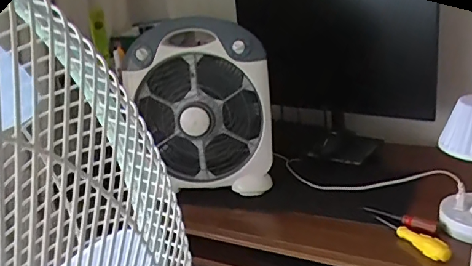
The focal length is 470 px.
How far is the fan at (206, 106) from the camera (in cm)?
101.0
